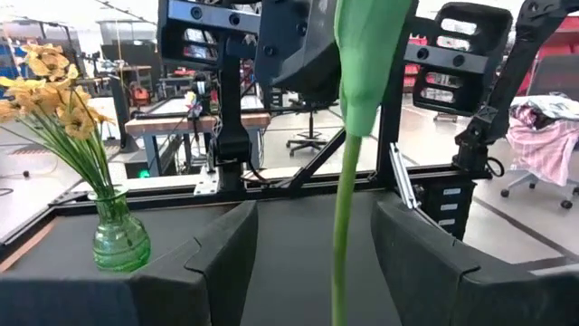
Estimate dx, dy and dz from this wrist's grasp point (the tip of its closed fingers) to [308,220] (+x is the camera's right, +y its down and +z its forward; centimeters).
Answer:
(2.3, 8.5, 45.2)

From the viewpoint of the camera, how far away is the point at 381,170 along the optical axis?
677 mm

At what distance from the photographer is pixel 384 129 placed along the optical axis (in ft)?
2.126

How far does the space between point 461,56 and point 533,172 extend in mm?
2856

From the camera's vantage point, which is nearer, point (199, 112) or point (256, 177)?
point (256, 177)

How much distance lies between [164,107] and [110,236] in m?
1.715

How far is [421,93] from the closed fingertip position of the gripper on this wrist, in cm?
10.3

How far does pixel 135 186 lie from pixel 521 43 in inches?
35.55

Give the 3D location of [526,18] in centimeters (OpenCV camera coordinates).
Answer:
(46.7, -29.3, 57.8)

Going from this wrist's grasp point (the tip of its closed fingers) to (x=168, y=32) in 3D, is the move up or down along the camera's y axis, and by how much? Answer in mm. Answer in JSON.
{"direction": "up", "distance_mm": 87}

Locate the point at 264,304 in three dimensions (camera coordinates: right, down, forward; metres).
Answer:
(-0.034, 0.176, 0.371)

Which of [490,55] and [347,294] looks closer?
[490,55]

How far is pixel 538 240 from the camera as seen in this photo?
73.86 inches

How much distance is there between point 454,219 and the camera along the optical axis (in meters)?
0.741

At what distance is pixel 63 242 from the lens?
1.672 ft

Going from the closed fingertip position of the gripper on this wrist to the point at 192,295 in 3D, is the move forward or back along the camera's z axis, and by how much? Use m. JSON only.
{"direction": "back", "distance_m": 0.057}

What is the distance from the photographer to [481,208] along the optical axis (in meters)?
2.261

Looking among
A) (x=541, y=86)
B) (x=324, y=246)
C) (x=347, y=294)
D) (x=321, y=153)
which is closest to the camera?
(x=347, y=294)

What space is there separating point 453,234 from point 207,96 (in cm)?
144.8

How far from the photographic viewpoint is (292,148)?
3542 millimetres

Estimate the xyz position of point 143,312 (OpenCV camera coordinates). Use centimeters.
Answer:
(-2.0, 1.9, 3.8)

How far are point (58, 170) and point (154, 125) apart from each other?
8.411 feet

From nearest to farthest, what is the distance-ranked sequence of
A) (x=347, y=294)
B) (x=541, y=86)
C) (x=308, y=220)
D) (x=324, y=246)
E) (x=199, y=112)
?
(x=347, y=294), (x=324, y=246), (x=308, y=220), (x=199, y=112), (x=541, y=86)

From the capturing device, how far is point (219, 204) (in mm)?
630

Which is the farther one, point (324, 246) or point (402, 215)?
point (324, 246)

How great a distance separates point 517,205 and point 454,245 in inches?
112.54

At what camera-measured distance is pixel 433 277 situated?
0.220ft
